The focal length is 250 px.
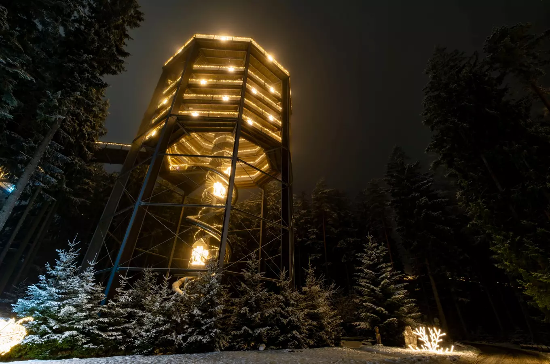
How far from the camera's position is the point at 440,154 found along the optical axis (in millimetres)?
15047

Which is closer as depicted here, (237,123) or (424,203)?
(237,123)

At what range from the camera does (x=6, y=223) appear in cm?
2467

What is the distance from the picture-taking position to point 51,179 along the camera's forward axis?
11.1m

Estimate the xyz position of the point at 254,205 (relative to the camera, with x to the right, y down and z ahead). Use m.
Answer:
(-2.32, 2.64, 27.91)

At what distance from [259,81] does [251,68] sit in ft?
6.09

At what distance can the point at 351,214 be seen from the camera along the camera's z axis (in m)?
28.4

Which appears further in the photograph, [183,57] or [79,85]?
[183,57]

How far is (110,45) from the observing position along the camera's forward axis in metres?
13.0

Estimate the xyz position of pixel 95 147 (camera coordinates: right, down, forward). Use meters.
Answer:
(-11.89, -2.26, 16.23)

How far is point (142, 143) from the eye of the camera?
1483 cm

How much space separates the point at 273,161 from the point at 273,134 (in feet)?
6.56

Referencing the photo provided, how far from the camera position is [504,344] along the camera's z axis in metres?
16.8

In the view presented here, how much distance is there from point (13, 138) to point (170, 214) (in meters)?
14.3

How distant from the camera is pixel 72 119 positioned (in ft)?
41.1

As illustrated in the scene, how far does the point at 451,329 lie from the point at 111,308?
2588 cm

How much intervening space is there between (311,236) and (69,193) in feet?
66.0

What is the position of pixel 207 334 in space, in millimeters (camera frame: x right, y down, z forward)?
(-1828, 4120, 6625)

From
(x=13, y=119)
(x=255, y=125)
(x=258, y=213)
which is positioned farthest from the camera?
(x=258, y=213)

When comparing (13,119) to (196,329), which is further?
(13,119)

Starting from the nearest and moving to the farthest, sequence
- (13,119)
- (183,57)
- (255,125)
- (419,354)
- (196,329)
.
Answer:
1. (196,329)
2. (419,354)
3. (13,119)
4. (255,125)
5. (183,57)

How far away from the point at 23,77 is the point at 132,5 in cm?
839

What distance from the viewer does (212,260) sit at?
8.21m
